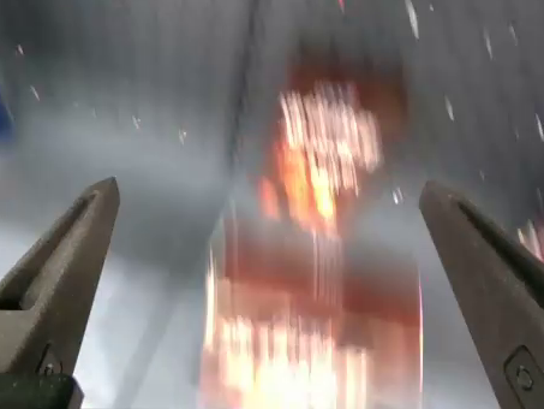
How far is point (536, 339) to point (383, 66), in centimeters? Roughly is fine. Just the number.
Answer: 23
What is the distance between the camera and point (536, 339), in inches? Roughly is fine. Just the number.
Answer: 3
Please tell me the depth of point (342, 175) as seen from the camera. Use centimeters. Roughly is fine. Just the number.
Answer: 34
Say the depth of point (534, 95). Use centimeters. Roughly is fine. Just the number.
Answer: 28
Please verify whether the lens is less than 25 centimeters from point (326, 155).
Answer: No
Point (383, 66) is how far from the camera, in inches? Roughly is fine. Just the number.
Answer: 11
